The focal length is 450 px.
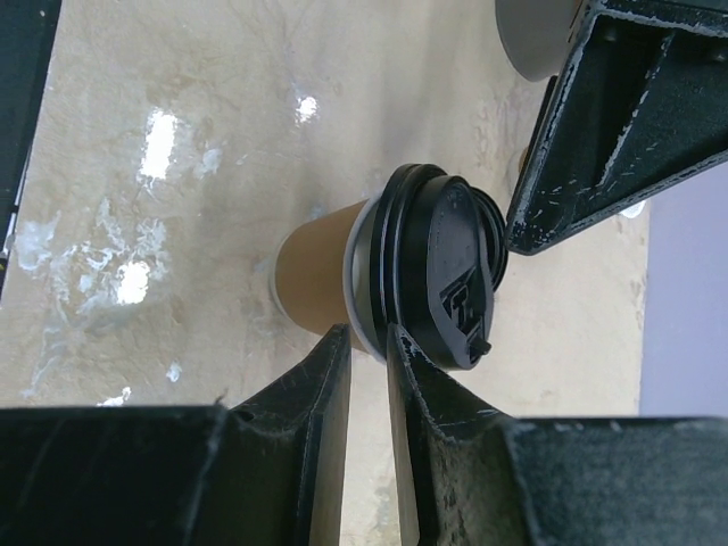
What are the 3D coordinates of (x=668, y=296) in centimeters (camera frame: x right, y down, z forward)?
(40.9, 2.3, 61.4)

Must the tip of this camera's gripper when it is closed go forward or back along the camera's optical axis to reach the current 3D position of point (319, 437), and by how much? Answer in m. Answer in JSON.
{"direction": "back", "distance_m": 0.087}

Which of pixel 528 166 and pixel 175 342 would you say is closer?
pixel 528 166

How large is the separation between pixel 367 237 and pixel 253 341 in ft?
0.355

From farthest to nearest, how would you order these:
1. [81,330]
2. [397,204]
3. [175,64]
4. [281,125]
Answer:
[281,125] > [175,64] > [81,330] > [397,204]

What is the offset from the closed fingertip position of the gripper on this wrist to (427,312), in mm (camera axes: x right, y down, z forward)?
(21, -6, 11)

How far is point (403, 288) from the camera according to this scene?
0.162m

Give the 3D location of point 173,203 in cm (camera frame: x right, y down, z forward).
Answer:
(-9.8, -3.8, 21.9)

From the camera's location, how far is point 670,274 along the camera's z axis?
0.617 m

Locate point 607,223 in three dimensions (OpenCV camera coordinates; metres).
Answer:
(0.291, -0.070, 0.551)

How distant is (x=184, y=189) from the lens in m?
0.223

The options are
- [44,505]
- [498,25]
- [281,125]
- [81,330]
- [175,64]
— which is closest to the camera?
[44,505]

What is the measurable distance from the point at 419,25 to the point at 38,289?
0.300m

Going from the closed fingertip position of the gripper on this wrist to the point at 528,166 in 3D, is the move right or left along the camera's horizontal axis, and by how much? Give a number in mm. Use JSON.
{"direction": "right", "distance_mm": 55}

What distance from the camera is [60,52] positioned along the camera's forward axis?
189mm

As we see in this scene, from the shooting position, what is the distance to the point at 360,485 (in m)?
0.295

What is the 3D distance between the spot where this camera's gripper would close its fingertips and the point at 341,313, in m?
0.043

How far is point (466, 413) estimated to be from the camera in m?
0.076

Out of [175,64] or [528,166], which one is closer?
[528,166]

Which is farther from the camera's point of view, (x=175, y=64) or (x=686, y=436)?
(x=175, y=64)

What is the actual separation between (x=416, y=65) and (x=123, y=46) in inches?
7.91

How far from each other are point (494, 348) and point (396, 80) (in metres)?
0.234

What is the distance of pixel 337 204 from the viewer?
283 millimetres

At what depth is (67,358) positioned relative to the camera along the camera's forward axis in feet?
0.626

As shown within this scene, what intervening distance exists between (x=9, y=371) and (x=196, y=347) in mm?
75

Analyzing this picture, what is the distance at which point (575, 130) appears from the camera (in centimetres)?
14.3

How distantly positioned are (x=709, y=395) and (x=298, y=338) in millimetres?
571
